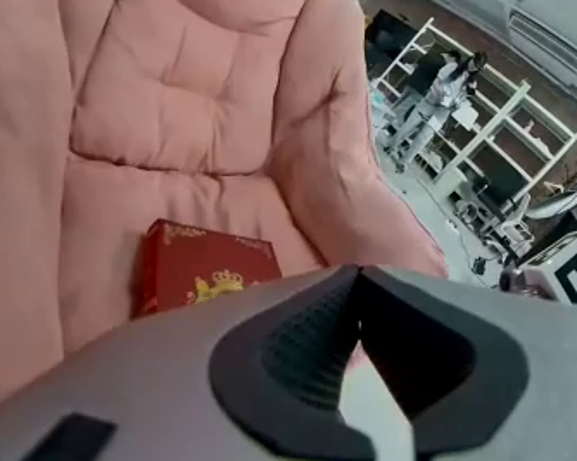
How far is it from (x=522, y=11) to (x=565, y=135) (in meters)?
1.885

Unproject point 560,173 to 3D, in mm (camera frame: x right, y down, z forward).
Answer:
(3684, -491, 2327)

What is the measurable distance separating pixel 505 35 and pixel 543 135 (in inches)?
71.54

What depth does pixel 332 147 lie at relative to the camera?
45.1 cm

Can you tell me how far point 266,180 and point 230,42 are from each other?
0.277 meters

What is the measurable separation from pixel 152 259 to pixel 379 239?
30.3 cm

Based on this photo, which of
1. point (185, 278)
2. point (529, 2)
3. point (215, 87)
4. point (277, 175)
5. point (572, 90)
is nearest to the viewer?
point (185, 278)

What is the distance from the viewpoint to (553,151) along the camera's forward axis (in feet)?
7.364

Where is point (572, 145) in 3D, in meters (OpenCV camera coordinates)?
(3.902, -0.865, 2.145)

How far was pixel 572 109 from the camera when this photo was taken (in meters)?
2.020

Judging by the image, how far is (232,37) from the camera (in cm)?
40.9

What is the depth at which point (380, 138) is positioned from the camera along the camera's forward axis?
2.900m

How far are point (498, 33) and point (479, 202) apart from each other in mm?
2864

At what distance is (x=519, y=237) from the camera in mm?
2640

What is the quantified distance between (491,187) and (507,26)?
2.587m

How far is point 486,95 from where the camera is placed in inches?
105.40

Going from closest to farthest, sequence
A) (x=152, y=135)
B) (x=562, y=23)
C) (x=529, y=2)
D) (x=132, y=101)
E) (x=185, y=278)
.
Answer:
(x=185, y=278) < (x=132, y=101) < (x=152, y=135) < (x=562, y=23) < (x=529, y=2)

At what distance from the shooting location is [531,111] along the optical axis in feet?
7.595

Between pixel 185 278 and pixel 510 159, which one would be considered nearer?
pixel 185 278

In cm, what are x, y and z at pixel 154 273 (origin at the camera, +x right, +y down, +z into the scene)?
(-14.1, 5.0, 28.8)

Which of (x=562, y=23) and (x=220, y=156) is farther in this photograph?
(x=562, y=23)

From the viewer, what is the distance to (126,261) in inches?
12.00

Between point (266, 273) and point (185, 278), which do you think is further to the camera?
point (266, 273)
